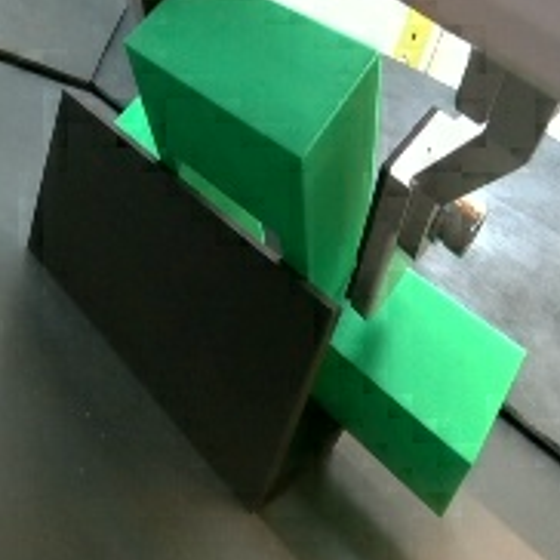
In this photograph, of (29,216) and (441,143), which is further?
(29,216)

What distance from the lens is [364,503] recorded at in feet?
0.537

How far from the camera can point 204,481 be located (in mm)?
132

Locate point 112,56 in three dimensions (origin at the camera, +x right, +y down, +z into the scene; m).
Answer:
(-0.184, -0.185, 0.512)

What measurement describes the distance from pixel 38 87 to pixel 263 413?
37.2 cm

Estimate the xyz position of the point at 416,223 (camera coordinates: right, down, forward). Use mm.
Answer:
(39, -12, 144)

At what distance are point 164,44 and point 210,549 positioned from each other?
0.124 m

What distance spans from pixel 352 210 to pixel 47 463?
10.7 centimetres

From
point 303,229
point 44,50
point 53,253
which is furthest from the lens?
point 44,50

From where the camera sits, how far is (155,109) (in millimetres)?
156

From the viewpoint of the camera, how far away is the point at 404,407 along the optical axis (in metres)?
0.136

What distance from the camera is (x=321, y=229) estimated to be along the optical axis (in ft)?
0.401

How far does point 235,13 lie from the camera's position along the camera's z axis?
0.167 metres

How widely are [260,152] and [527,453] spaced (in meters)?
0.248

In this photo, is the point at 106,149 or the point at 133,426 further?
the point at 106,149

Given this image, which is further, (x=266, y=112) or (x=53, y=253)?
(x=53, y=253)

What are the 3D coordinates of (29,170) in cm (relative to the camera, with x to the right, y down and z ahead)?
(-13.2, -4.3, 24.0)

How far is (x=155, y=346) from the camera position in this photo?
14.8 cm

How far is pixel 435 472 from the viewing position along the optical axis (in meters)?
0.141

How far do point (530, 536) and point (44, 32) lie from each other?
0.481 meters

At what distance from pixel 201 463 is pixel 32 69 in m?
0.412

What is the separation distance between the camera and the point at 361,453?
7.44 inches

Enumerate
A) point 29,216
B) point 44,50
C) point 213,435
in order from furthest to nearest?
point 44,50 > point 29,216 > point 213,435
